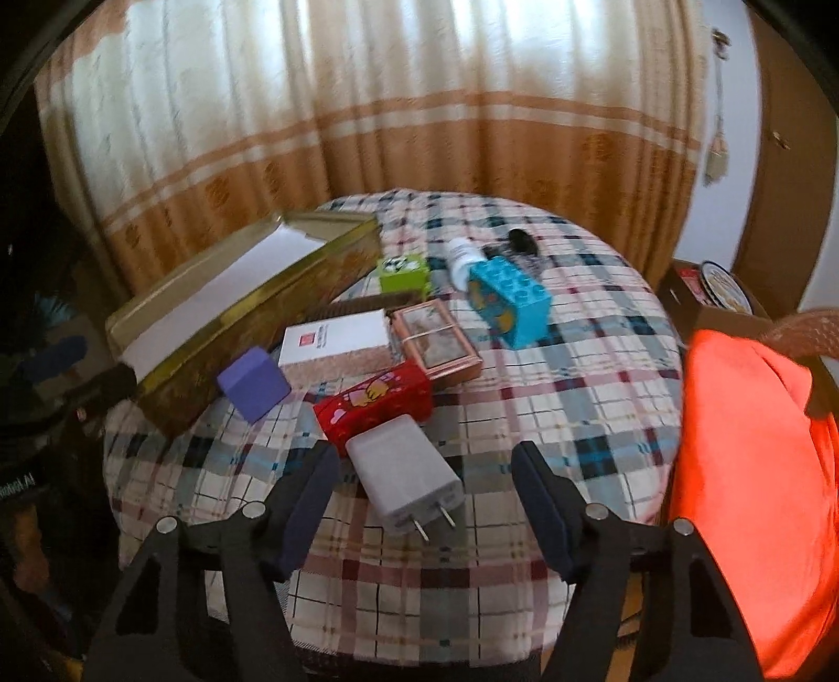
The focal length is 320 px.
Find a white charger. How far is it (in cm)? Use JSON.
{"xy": [404, 472], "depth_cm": 13.7}
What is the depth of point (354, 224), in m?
0.334
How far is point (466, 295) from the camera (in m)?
0.274
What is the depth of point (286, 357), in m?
0.204
